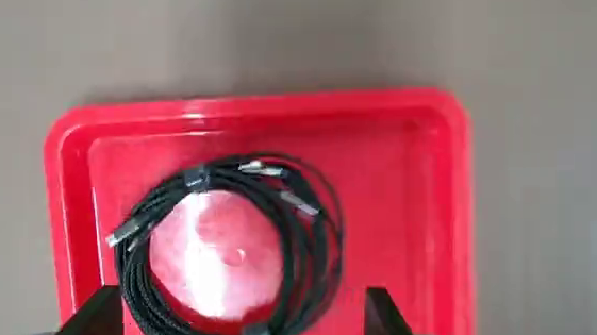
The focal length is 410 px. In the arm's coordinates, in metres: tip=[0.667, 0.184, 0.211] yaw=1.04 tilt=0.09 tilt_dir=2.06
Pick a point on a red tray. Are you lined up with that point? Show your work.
Red tray: pixel (391, 148)
Spot straight below the gripper: (252, 205)
Error right in the image ~ 0.123 m
Error up in the image ~ 0.049 m
Image right, in the arm's axes = (cos(yaw), sin(yaw)) = (cos(1.04), sin(1.04)) = (0.506, 0.862)
Image up, in the arm's axes = (-sin(yaw), cos(yaw)) = (-0.862, 0.506)
Move = error right * image right + error up * image up = 0.123 * (0.506, 0.862) + 0.049 * (-0.862, 0.506) = (0.020, 0.131) m
Target = tip + move = (0.667, 0.184) + (0.020, 0.131) = (0.687, 0.315) m
Distance to move = sqrt(0.020**2 + 0.131**2) = 0.133 m
Lined up (within 0.02 m)? 0.133 >= 0.02, so no
